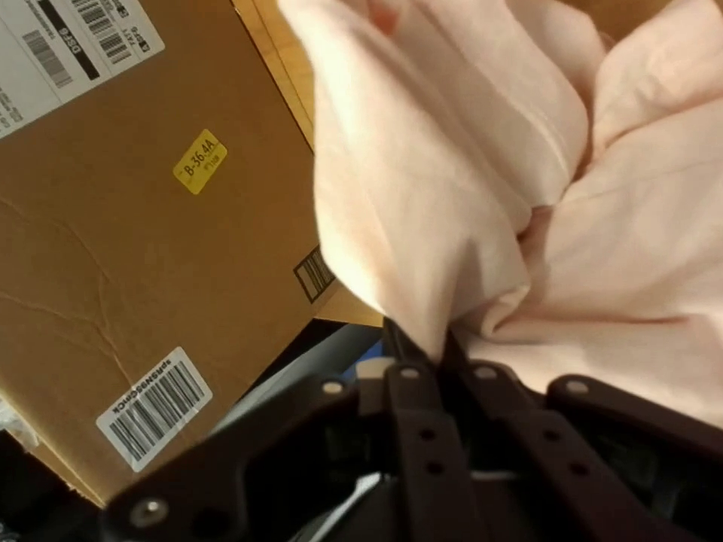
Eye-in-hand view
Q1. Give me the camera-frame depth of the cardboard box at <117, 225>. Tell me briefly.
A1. The depth is 36.5 cm.

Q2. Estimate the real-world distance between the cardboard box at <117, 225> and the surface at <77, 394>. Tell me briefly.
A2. Around 11.5 cm, point to point.

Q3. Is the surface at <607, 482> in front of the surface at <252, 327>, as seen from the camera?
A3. yep

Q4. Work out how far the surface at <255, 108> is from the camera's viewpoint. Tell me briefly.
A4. 46.0 cm.

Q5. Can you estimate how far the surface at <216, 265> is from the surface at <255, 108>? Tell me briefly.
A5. Looks like 14.0 cm.

